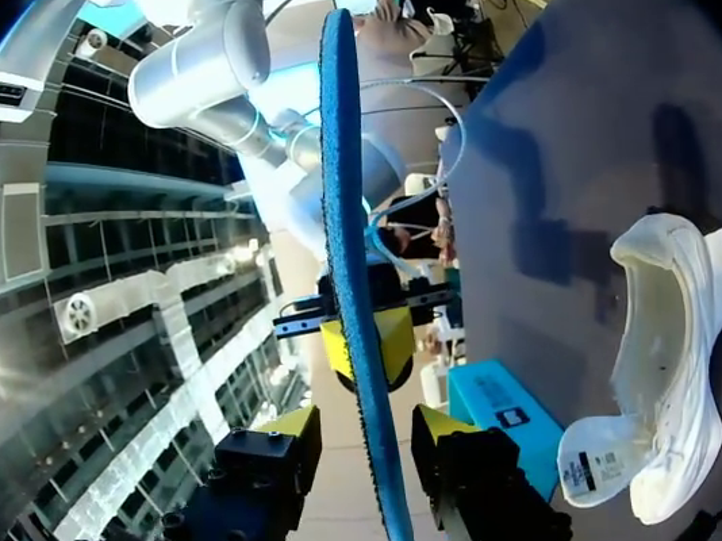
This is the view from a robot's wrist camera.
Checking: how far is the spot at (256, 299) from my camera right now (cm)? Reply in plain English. It's roughly 671 cm from the lens.
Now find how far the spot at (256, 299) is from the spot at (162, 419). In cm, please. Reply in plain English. Around 407 cm.
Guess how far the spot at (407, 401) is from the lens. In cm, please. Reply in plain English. Looks like 238 cm.
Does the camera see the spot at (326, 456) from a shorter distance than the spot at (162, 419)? yes
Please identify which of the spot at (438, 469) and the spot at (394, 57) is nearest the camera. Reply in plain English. That would be the spot at (438, 469).
